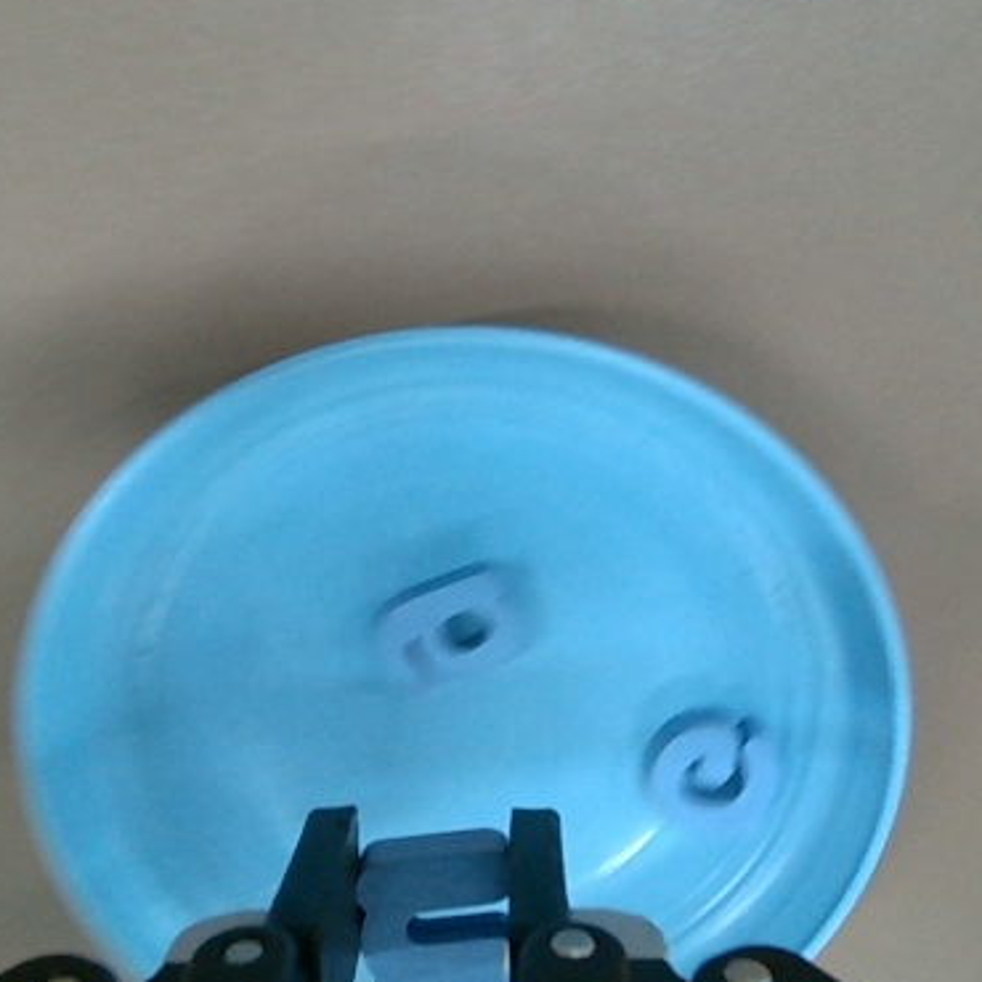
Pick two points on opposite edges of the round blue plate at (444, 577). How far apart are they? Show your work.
Actual size ≈ 18.9 cm
Edge pixels: (24, 655), (900, 646)
Size in the image = √((900 − 24)² + (655 − 646)²) = 876 px
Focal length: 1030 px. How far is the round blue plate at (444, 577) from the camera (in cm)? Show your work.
Depth = focal length × actual size / size in the image = 1030 × 18.9 / 876 = 22.2 cm
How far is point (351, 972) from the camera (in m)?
0.14
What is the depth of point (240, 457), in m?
0.22
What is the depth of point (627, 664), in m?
0.24
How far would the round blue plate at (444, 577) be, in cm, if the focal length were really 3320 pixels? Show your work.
Depth = focal length × actual size / size in the image = 3320 × 18.9 / 876 = 71.6 cm
